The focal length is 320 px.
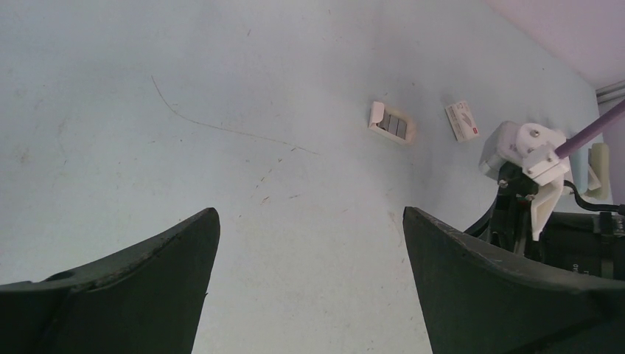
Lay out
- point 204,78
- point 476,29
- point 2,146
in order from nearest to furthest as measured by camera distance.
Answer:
point 2,146, point 204,78, point 476,29

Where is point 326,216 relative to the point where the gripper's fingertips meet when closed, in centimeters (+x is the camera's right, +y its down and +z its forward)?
(1.4, 2.1, 17.2)

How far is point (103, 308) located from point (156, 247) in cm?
2.9

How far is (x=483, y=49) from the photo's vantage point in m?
0.534

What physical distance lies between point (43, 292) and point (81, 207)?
20.9 centimetres

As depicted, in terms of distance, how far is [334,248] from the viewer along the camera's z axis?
0.318 m

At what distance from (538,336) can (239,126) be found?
0.272 metres

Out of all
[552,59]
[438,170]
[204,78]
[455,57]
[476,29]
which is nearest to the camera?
[204,78]

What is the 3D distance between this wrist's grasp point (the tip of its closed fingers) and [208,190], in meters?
0.150

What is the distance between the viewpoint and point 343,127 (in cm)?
35.5

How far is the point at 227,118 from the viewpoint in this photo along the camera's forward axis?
29.1cm

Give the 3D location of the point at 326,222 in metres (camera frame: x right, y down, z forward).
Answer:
(0.013, 0.045, 0.320)

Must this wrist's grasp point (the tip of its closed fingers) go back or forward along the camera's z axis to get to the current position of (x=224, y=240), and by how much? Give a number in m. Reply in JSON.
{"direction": "forward", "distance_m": 0.119}

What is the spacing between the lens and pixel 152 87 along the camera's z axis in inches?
10.44

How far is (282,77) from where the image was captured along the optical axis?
0.329m

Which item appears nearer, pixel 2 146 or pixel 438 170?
pixel 2 146

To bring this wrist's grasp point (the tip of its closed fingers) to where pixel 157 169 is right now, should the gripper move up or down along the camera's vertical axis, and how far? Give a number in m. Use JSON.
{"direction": "up", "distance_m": 0.025}

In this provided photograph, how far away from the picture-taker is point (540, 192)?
0.213 m

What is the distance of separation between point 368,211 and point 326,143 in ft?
0.287

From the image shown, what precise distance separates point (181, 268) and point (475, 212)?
0.424 m

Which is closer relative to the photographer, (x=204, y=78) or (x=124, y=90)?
(x=124, y=90)

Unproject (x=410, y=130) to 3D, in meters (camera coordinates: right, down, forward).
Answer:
(0.119, -0.059, 0.392)

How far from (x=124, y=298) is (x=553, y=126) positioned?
2.438 feet

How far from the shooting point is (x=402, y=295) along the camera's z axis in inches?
13.67

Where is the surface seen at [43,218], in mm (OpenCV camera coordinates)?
(-185, 28, 214)

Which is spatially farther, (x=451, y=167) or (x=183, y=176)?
(x=451, y=167)

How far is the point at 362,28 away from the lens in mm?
403
